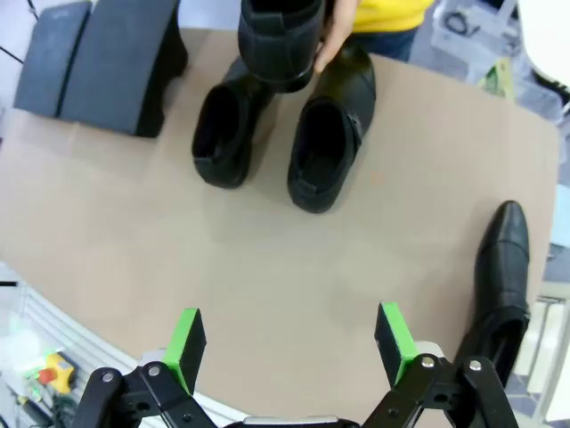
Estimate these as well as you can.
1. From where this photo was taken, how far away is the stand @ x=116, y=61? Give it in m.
0.446 m, roughly.
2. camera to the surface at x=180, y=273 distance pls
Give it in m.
About 0.473 m from the camera.
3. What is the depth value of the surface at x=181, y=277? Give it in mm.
472 mm from the camera.
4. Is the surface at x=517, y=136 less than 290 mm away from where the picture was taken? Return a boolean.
false
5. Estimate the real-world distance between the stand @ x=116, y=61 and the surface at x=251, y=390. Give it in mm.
They're about 569 mm apart.
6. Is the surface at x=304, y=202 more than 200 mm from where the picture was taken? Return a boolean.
true
